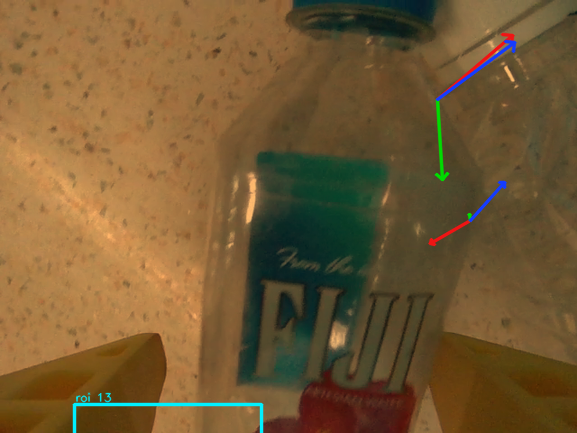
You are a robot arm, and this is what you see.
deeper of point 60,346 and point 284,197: Point 60,346
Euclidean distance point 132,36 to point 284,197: 8 cm
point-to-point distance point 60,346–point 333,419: 12 cm
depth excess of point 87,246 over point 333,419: 5 cm
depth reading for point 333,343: 7 cm
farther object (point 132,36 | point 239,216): Point 132,36
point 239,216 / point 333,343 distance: 3 cm
